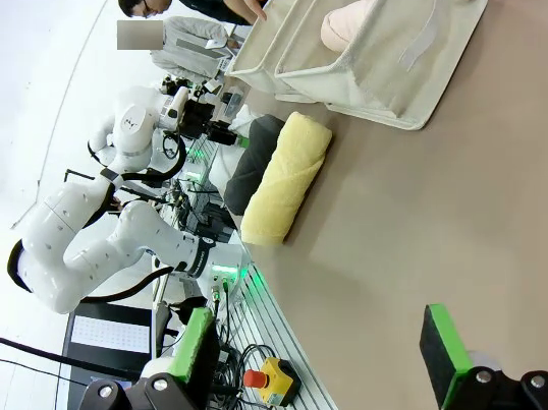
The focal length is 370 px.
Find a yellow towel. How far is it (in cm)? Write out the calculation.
Pixel: (297, 159)
Endpoints: (258, 244), (313, 121)
Apparent size = sqrt((313 - 258)**2 + (244 - 121)**2) = 135 px
Real size ~ 21.3 cm
Distance = focal length * real size / apparent size = 370 * 21.3 / 135 = 58.4 cm
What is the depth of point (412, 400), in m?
0.311
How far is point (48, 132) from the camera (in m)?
3.536
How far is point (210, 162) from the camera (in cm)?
211.7
